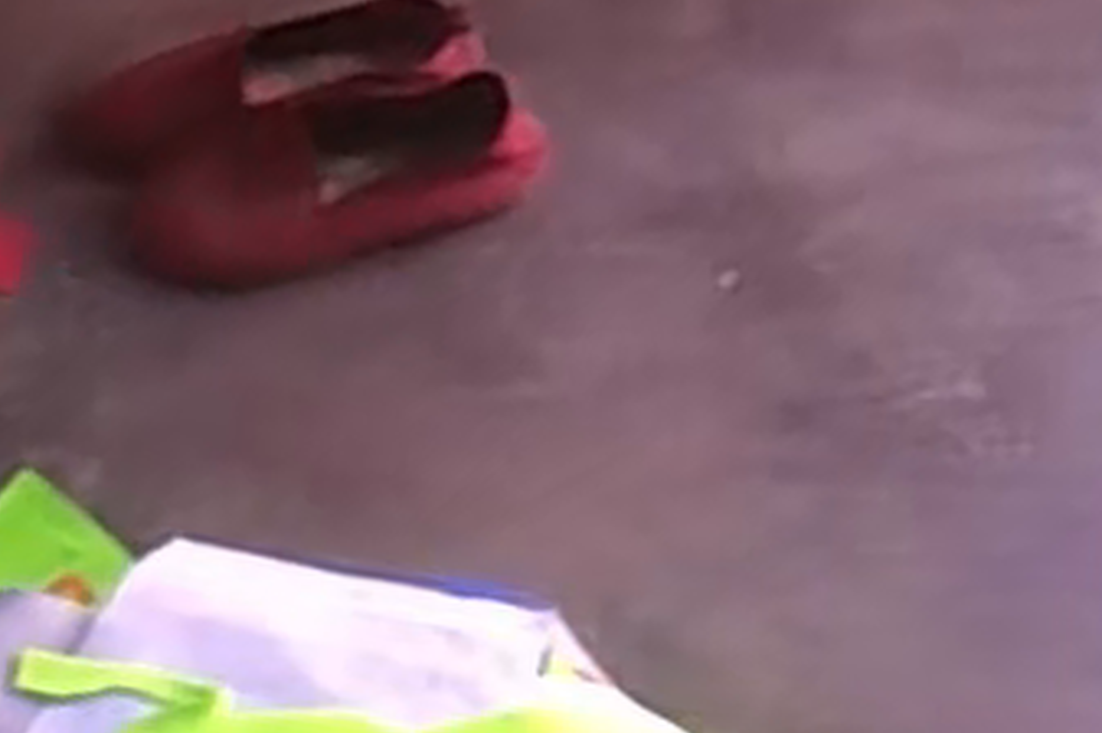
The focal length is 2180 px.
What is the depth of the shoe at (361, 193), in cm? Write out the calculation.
Edge pixels: (125, 240), (545, 130)
Real size across the line of sight ≈ 24.5 cm
Size in the image = √((545 − 125)² + (240 − 130)²) = 434 px
Depth = focal length × real size / size in the image = 2180 × 24.5 / 434 = 123.1 cm
